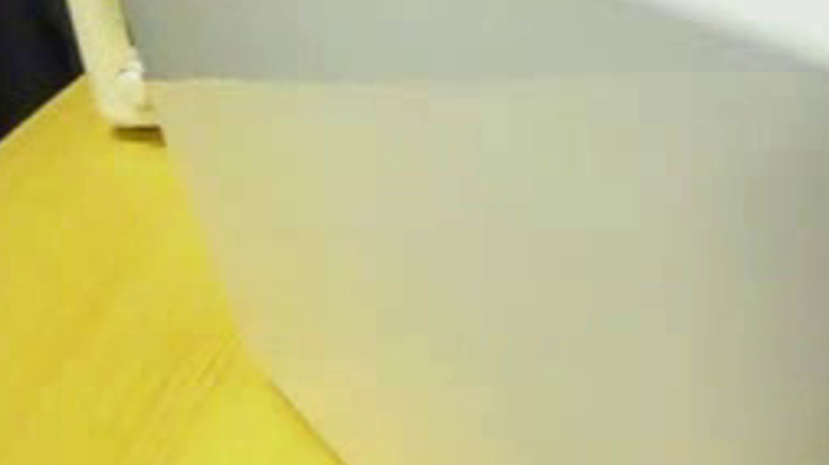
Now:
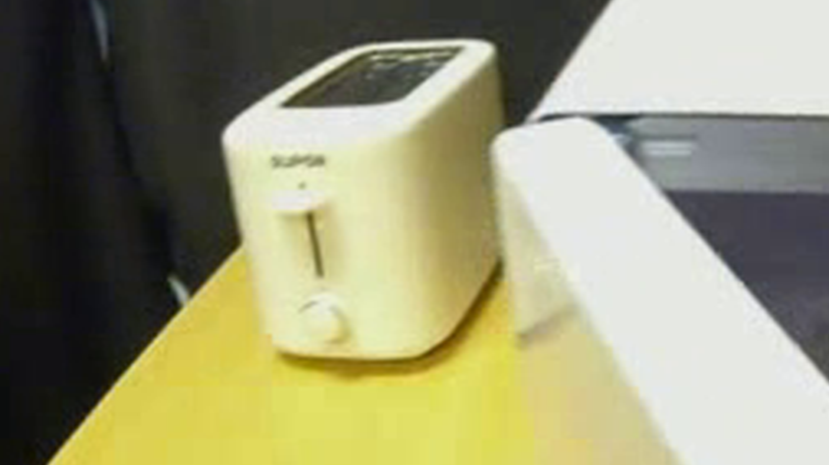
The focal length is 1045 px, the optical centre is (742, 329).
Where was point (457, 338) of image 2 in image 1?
hidden
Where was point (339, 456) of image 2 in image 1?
[121, 223]
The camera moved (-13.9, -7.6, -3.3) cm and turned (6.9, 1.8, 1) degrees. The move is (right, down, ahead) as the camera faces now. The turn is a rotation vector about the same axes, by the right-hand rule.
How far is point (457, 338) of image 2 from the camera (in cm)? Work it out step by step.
In image 1: hidden, so can't triangulate
Depth: about 62.6 cm
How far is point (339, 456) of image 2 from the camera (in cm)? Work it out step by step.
In image 1: (121, 223)
Lens distortion: too large to triangulate
Depth: about 51.7 cm
